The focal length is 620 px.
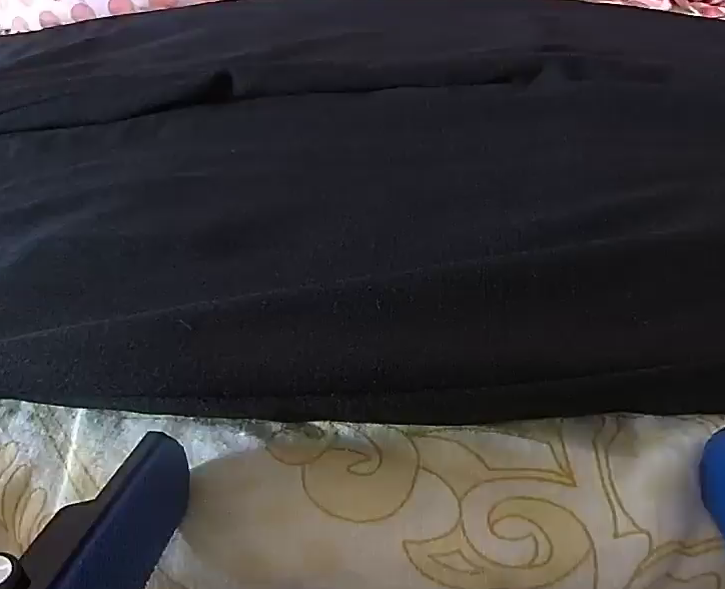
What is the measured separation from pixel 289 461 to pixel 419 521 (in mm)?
28

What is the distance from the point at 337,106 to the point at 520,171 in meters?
0.091

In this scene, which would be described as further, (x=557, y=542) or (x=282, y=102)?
(x=282, y=102)

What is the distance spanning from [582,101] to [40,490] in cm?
23.0

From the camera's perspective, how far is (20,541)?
0.109 metres

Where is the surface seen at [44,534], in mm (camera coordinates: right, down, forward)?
(-48, 36, 79)

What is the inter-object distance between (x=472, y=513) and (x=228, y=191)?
0.445 ft

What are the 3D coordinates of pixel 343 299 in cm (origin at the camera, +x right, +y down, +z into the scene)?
(-0.4, 0.1, 13.7)

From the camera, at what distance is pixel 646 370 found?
0.115 m

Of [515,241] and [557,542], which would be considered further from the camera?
[515,241]

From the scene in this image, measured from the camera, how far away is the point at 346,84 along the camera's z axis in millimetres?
264

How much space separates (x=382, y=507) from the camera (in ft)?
0.361

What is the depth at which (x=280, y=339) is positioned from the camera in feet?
0.427

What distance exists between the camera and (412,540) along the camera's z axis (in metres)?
0.105

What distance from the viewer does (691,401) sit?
112mm

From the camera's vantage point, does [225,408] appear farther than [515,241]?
No

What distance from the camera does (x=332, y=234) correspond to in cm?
17.5

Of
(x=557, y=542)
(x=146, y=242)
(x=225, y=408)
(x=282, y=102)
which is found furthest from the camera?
(x=282, y=102)

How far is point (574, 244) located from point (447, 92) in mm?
124

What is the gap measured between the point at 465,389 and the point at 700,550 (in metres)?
0.056

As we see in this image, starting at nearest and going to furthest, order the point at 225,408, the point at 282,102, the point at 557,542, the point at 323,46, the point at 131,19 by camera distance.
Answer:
the point at 557,542
the point at 225,408
the point at 282,102
the point at 323,46
the point at 131,19

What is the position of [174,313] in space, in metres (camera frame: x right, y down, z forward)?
(-0.043, 0.004, 0.138)

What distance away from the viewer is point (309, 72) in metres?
0.267
